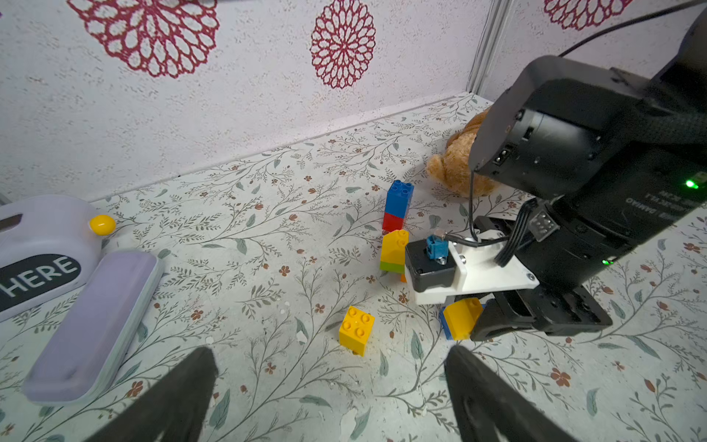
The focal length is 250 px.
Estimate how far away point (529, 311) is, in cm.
19.3
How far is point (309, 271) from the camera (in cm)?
36.6
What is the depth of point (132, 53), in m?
0.413
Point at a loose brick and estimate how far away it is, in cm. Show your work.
Position in the image: (355, 329)
Edges: (349, 349), (361, 310)
Size in the image = sqrt((361 - 349)**2 + (349 - 310)**2) = 41 px
Real size ~ 4.5 cm
Distance = focal length * real size / size in the image = 250 * 4.5 / 41 = 27.4 cm
